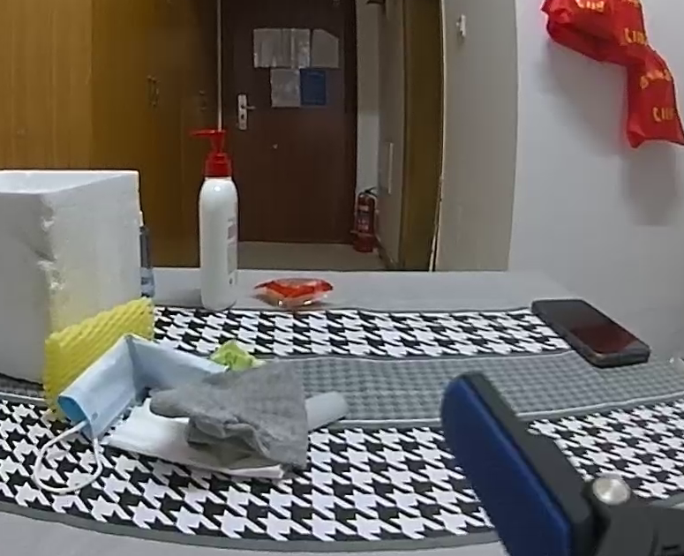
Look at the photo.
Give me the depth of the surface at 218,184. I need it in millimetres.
571 mm
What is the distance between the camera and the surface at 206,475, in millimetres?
315 mm
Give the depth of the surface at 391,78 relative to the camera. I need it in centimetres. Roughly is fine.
339 cm
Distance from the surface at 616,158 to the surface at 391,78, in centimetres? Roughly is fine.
217 cm
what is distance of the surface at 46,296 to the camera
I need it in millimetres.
366 mm
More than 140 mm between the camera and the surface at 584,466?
yes
